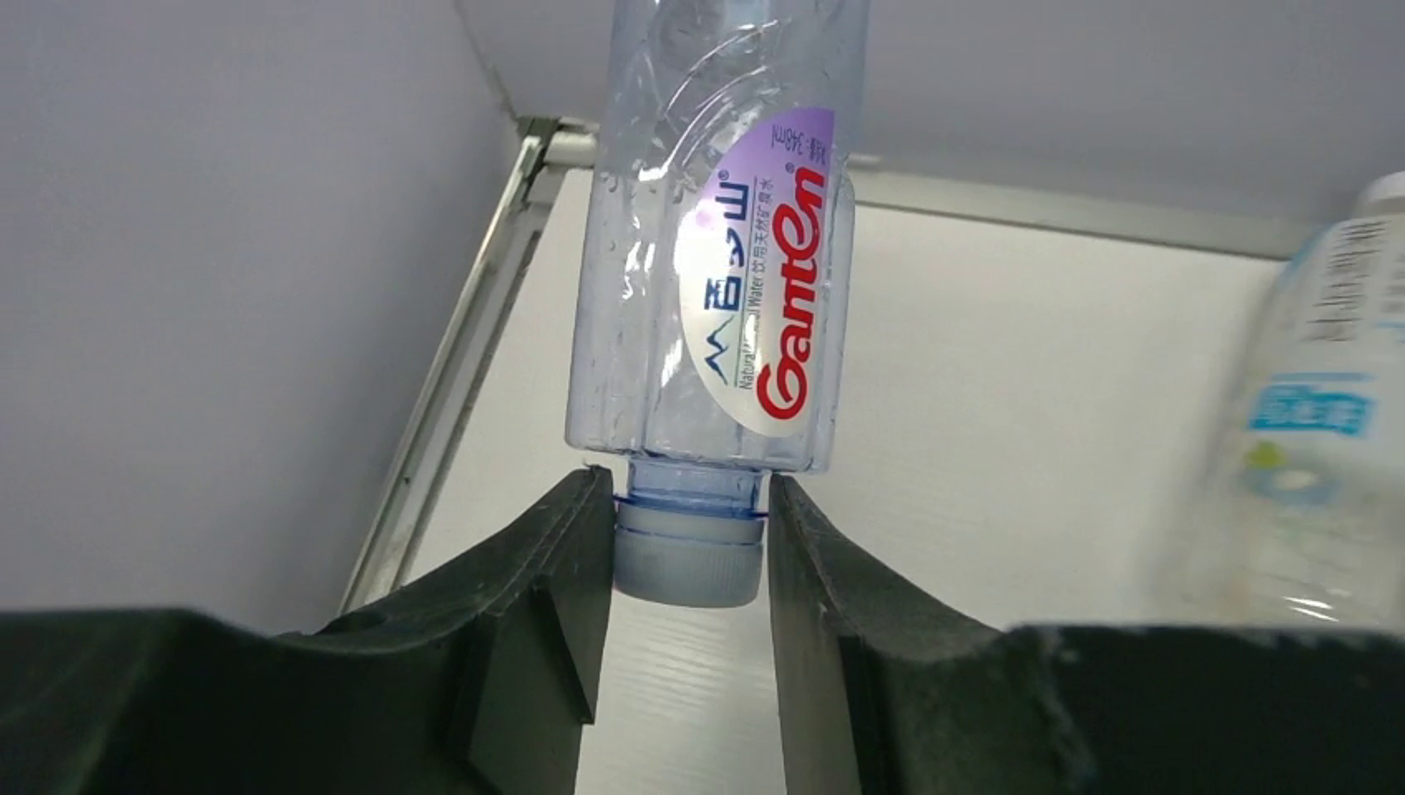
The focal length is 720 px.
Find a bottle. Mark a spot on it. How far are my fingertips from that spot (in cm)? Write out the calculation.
Where the fingertips would meet: at (689, 485), depth ≈ 14.9 cm
Bottle: at (719, 227), depth ≈ 12.9 cm
Ahead = object depth − fingertip depth = 12.9 − 14.9 = -2.0 cm
Right of the fingertips ≈ 0.6 cm
Down from the fingertips ≈ -4.9 cm
Distance = √(ahead² + right² + down²) = √((-2.0)² + 0.6² + (-4.9)²) = 5.3 cm
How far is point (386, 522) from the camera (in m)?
0.351
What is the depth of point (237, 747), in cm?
3.8
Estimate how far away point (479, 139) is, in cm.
40.3
